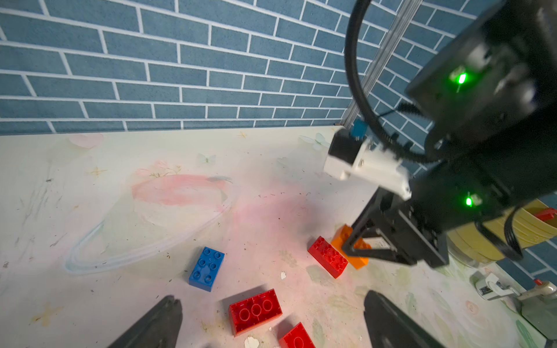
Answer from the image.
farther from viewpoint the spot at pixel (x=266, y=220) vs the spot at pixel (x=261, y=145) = spot at pixel (x=261, y=145)
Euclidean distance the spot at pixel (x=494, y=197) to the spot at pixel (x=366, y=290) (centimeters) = 25.6
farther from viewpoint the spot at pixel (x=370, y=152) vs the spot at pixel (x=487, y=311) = spot at pixel (x=487, y=311)
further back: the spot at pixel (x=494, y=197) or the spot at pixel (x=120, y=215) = spot at pixel (x=120, y=215)
